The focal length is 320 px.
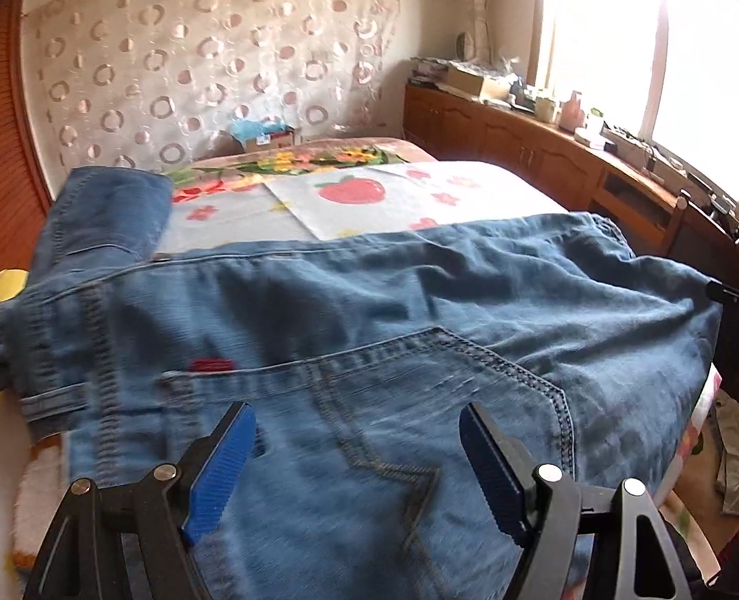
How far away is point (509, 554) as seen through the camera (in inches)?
3.33

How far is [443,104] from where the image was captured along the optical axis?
1.639 m

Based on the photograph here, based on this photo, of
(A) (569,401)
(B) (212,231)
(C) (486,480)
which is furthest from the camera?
(B) (212,231)

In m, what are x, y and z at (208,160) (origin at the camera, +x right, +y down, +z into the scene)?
(-0.671, -0.606, 1.156)

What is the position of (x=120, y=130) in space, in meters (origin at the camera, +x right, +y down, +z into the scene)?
(-1.390, -1.009, 1.229)

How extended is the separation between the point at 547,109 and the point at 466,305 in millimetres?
1711

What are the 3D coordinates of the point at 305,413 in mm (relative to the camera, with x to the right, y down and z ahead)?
(-27, 48, 130)

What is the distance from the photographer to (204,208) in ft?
1.069

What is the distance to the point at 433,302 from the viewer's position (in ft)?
0.622

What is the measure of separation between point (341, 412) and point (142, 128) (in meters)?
2.021

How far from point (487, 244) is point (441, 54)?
2322 millimetres

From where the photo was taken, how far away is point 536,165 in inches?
48.87

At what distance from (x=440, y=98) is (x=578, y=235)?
70.41 inches

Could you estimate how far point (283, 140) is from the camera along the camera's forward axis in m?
1.614

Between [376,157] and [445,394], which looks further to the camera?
[376,157]

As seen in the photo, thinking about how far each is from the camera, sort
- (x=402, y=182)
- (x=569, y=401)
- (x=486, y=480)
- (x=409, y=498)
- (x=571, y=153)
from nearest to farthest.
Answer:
1. (x=486, y=480)
2. (x=409, y=498)
3. (x=569, y=401)
4. (x=402, y=182)
5. (x=571, y=153)

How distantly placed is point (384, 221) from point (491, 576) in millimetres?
291

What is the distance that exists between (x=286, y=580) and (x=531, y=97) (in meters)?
2.019

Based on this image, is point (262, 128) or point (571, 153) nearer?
point (571, 153)

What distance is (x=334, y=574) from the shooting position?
7.8cm

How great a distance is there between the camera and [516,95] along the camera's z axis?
1420mm

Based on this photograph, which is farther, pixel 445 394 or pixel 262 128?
pixel 262 128

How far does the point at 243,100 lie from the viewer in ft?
5.009
